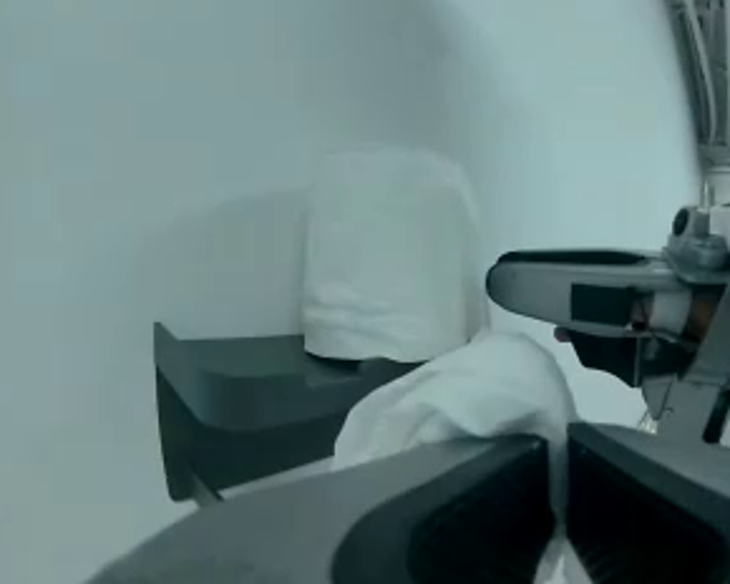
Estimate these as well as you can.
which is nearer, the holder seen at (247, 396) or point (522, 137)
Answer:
the holder seen at (247, 396)
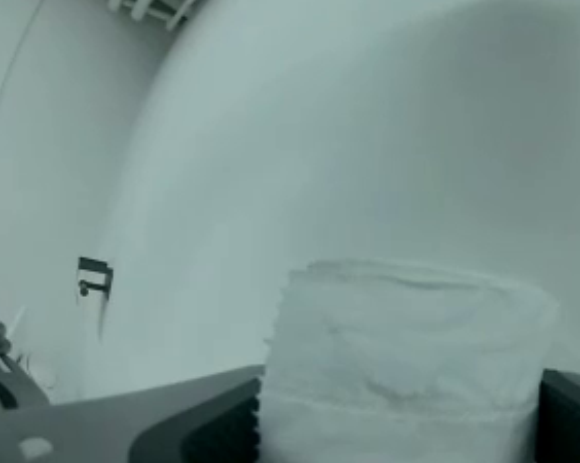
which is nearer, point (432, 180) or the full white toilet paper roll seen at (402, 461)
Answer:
the full white toilet paper roll seen at (402, 461)
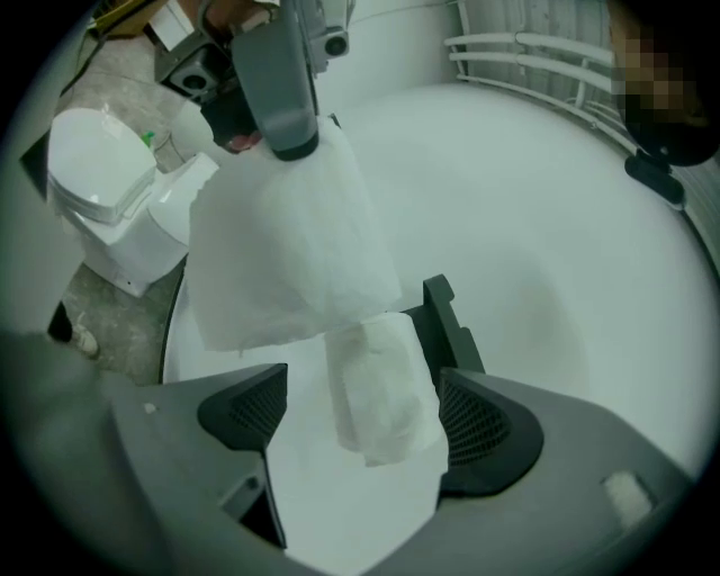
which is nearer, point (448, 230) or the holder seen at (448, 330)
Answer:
the holder seen at (448, 330)
